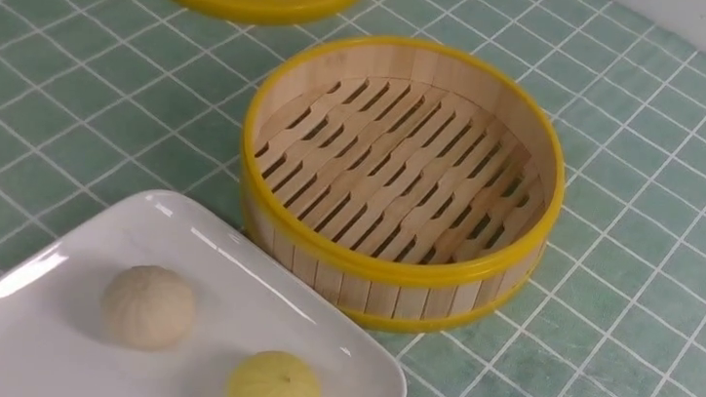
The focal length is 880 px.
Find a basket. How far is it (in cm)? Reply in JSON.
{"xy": [404, 153], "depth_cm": 65.7}
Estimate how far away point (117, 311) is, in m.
0.52
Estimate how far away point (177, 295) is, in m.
0.53
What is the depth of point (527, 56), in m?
0.80
